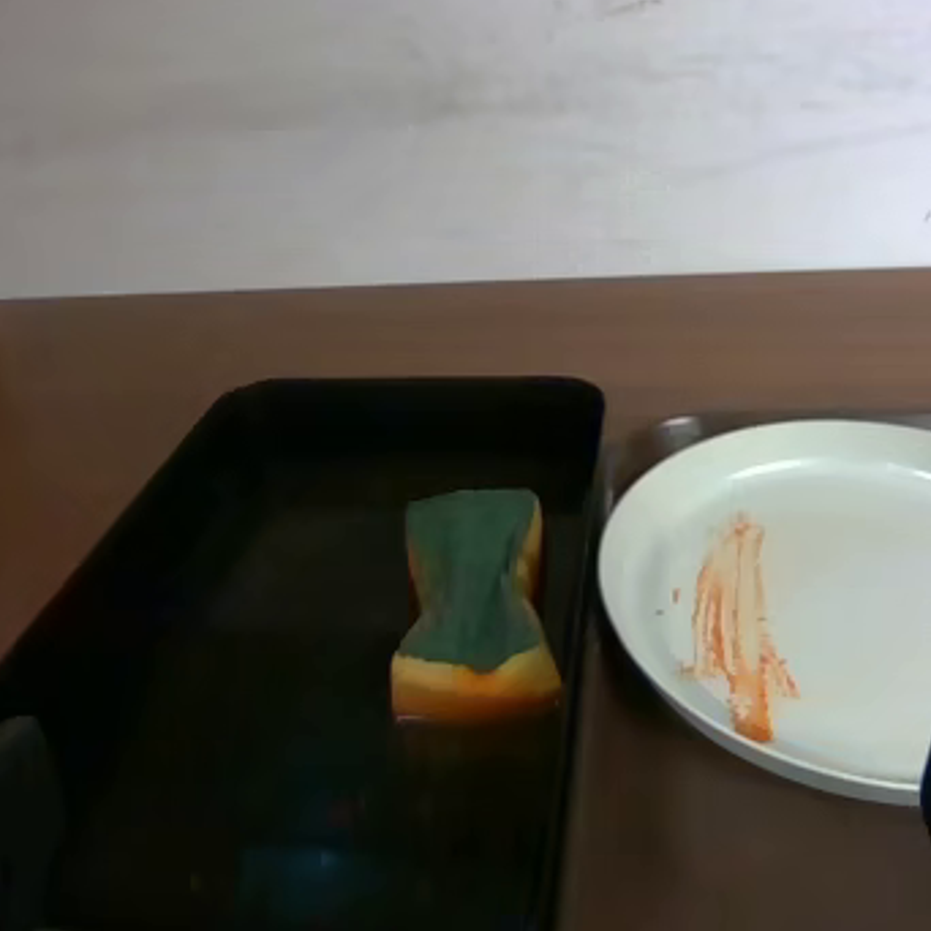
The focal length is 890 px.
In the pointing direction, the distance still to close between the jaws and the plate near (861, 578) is 21 cm.
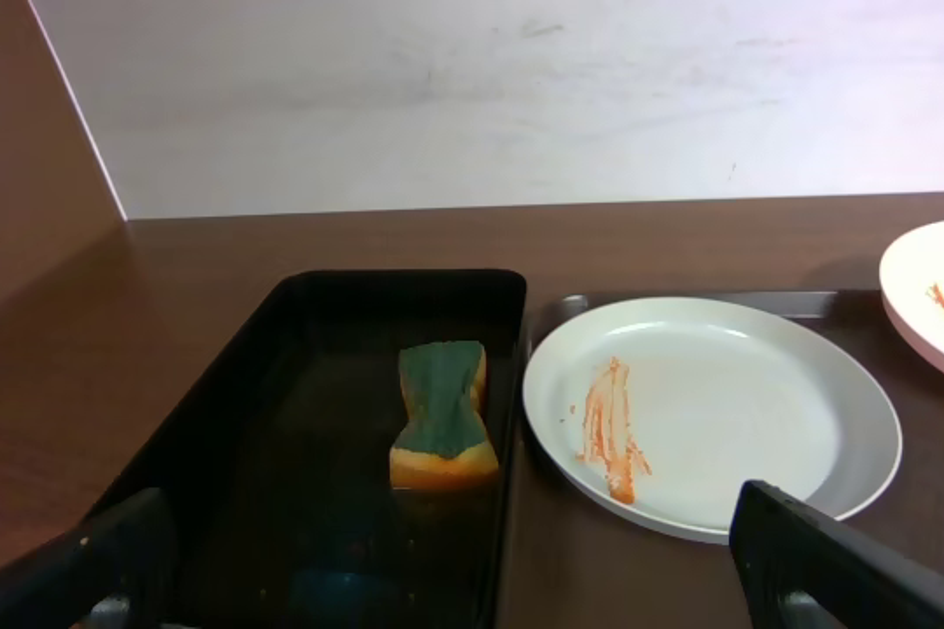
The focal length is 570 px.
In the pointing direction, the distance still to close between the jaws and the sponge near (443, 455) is 15 cm.
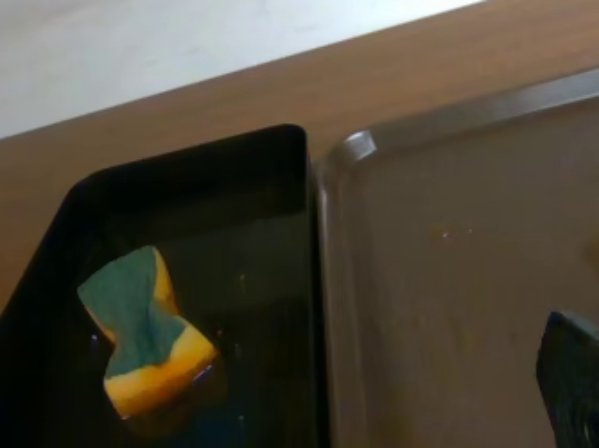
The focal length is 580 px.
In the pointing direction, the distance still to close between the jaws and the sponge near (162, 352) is 14 cm.
